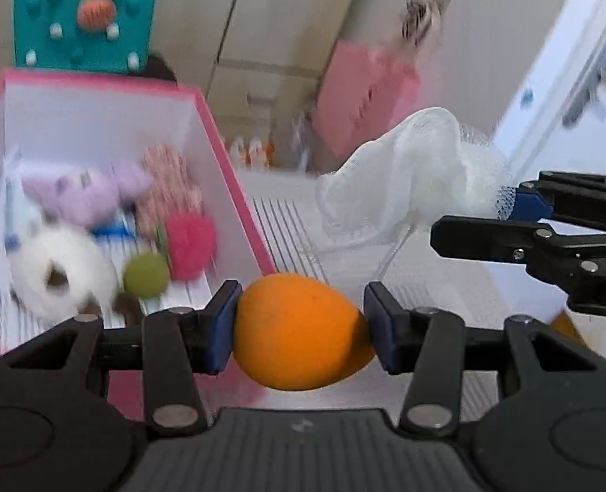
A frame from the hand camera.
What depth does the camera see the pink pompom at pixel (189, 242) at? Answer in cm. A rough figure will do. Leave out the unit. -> 35
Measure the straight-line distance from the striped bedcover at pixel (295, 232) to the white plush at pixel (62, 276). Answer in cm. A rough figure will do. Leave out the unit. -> 28
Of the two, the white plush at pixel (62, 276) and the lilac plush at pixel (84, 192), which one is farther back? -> lilac plush
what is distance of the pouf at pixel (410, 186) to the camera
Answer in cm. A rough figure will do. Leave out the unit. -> 18
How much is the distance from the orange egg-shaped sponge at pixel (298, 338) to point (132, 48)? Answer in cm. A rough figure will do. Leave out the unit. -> 87
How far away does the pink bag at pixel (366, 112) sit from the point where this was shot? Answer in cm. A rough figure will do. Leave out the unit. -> 98
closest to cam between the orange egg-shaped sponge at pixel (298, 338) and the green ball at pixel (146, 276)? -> orange egg-shaped sponge
